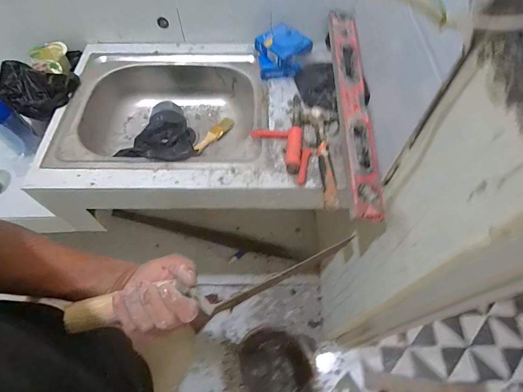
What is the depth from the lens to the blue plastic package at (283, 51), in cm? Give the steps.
Edge pixels: (254, 46), (312, 46)
Real size across the view: about 15.4 cm
Size in the image = 312 - 254 = 58 px
Focal length: about 310 px
Distance = focal length * real size / size in the image = 310 * 15.4 / 58 = 82.3 cm
